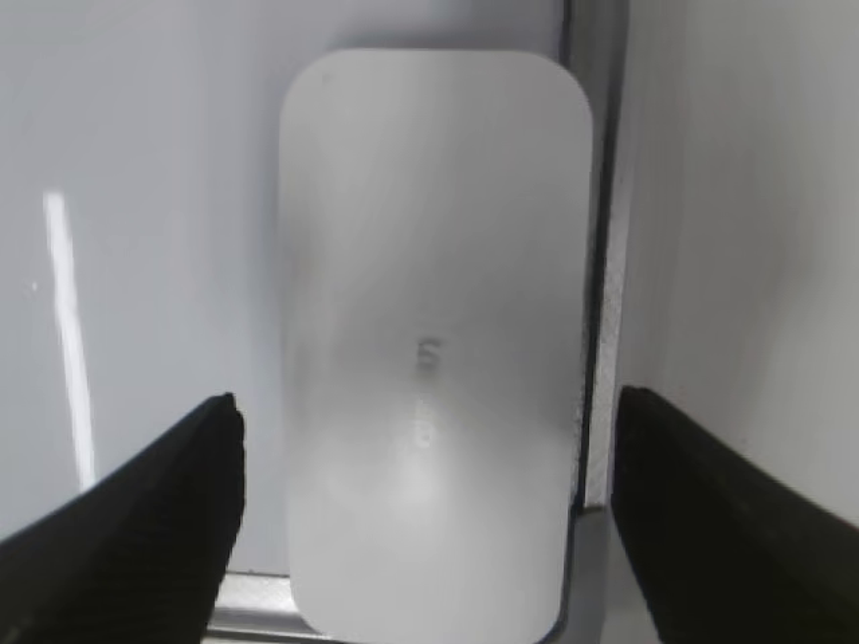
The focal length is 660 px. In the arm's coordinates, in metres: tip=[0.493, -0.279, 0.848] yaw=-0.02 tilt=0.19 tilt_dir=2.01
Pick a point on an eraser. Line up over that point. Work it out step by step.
Eraser: at (432, 337)
Spot straight below the gripper: (433, 389)
Offset right in the picture ≈ 0.000 m
Offset up in the picture ≈ 0.011 m
Picture right, in the arm's axes = (cos(yaw), sin(yaw)) = (cos(-0.02), sin(-0.02)) = (1.000, -0.020)
Picture up, in the arm's axes = (-sin(yaw), cos(yaw)) = (0.020, 1.000)
Move = offset right * picture right + offset up * picture up = 0.000 * (1.000, -0.020) + 0.011 * (0.020, 1.000) = (0.000, 0.011) m
Goal = tip + move = (0.493, -0.279) + (0.000, 0.011) = (0.493, -0.268) m
Length of the move = sqrt(0.000^2 + 0.011^2) = 0.011 m
Lined up already (within 0.02 m)? 0.011 < 0.02, so yes
